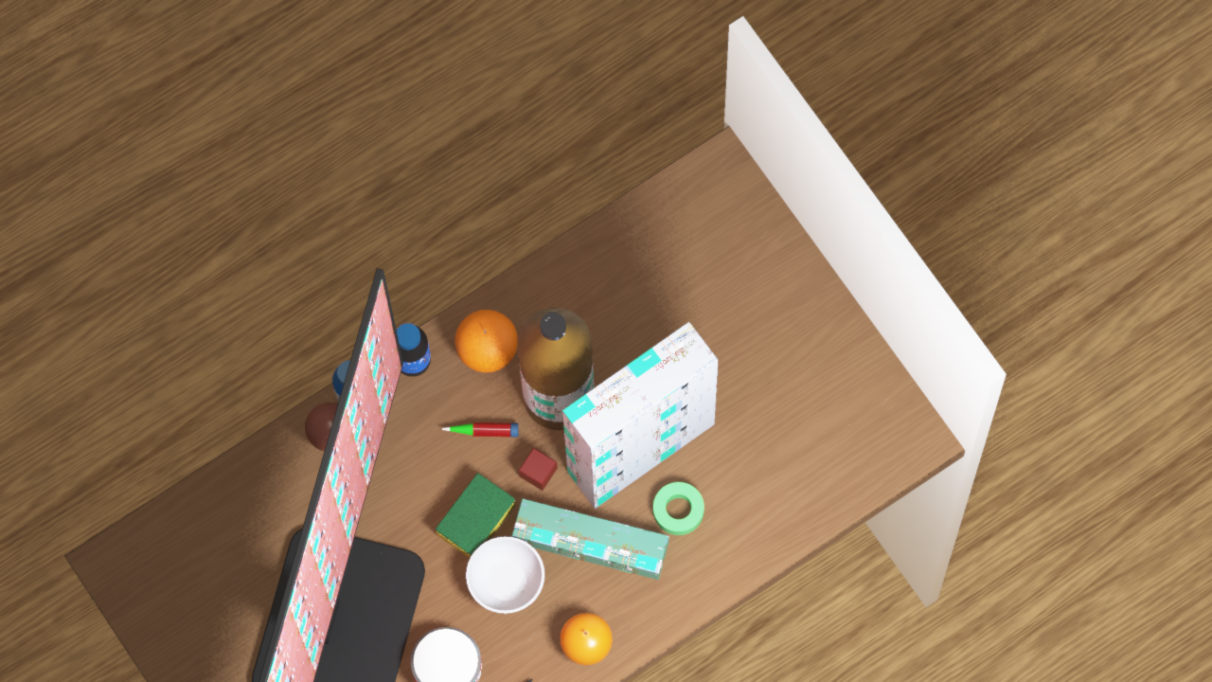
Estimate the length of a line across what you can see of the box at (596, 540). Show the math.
True size ≈ 18.6 cm
Opposite edges: (516, 520), (664, 558)
Apparent size = √((664 - 516)² + (558 - 520)²) = 153 px
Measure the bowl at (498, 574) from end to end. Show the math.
True size ≈ 9.3 cm
Opposite edges: (467, 574), (543, 574)
Apparent size = 543 - 467 = 76 px
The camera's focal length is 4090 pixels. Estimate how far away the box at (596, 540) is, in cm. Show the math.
Distance = focal length · true size / apparent size = 4090 · 18.6 / 153 = 497.2 cm
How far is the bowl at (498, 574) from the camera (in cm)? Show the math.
Distance = focal length · true size / apparent size = 4090 · 9.3 / 76 = 500.5 cm
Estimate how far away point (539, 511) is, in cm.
498.3
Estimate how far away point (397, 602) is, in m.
4.98
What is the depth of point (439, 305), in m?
5.99
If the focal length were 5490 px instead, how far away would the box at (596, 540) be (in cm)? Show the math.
Distance = focal length · true size / apparent size = 5490 · 18.6 / 153 = 667.4 cm
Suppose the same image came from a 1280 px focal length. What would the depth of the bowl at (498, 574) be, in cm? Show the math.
Distance = focal length · true size / apparent size = 1280 · 9.3 / 76 = 156.6 cm
